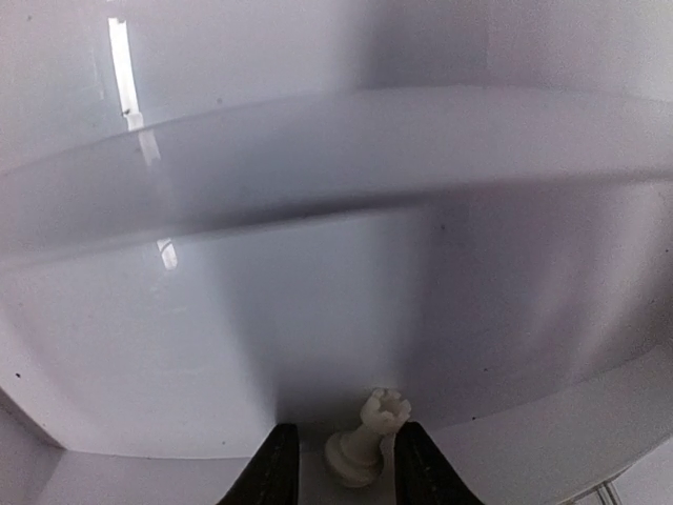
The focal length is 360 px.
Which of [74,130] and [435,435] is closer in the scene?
[74,130]

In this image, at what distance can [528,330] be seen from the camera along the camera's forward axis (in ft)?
0.261

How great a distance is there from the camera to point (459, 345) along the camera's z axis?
3.06 inches

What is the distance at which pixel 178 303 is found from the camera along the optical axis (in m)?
0.061

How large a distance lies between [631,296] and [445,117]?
86 mm

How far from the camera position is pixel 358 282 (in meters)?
0.063

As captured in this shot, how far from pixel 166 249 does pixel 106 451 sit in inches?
3.77

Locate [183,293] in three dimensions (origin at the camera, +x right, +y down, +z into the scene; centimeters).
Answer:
(-2.8, 0.8, 5.9)

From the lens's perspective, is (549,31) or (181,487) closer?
(549,31)

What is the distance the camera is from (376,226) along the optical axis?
0.057 metres

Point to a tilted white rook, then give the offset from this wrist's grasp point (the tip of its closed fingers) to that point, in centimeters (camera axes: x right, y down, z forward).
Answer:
(363, 441), offset (0.4, -0.6, -1.0)

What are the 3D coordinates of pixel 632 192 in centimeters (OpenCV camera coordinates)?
(6.5, -1.3, 6.1)

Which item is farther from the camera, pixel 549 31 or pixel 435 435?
pixel 435 435

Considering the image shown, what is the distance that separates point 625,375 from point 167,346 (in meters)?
0.148

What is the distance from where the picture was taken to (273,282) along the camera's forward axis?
6.1 cm

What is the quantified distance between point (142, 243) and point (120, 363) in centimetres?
3.6

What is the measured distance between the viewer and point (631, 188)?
60 mm

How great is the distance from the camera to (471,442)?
0.093 meters
